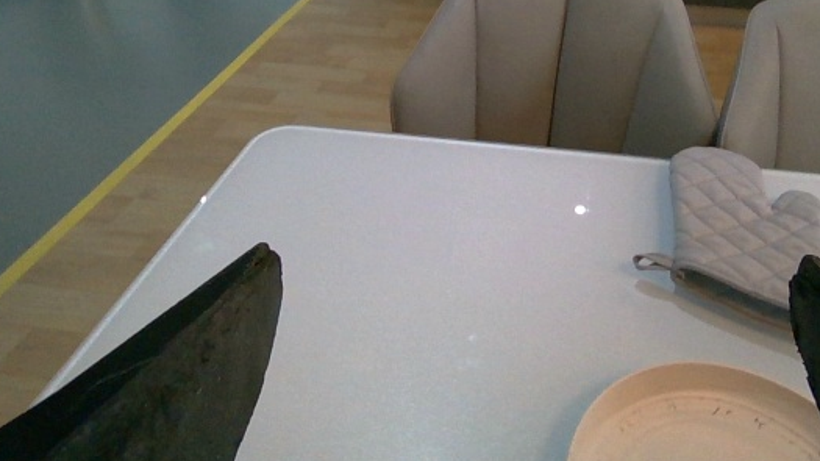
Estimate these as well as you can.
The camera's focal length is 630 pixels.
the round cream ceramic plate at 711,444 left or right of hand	right
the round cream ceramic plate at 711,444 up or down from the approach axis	down
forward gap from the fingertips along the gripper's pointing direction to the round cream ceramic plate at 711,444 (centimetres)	19
